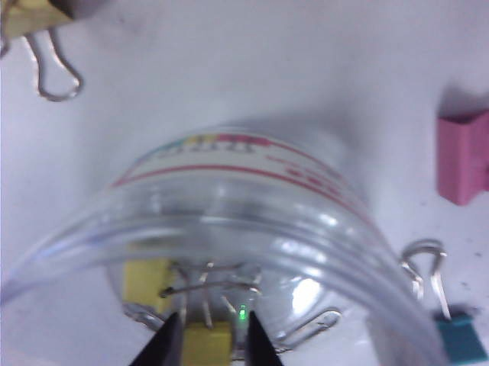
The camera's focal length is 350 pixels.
Putting the pale-yellow clip at [208, 340] and the pink clip at [466, 155] in a lunchbox without changing their sideways order in the image, on which side does the pink clip at [466, 155] end up: right or left?
Answer:
Right.
If someone who confuses left with right were asked to point at the object on the left here, which would they point at, the pale-yellow clip at [208, 340] or the pink clip at [466, 155]?
Answer:
The pink clip.
If pixel rows were numbered from the bottom of the photo upward, which of the pale-yellow clip at [208, 340] or the pink clip at [466, 155] would sit on a lower-numbered row?
Answer:
The pale-yellow clip.
When handing tools across in bottom-to-top image order, which of the pale-yellow clip at [208, 340] or the pink clip at [466, 155] passes over last?
Answer:
The pink clip.
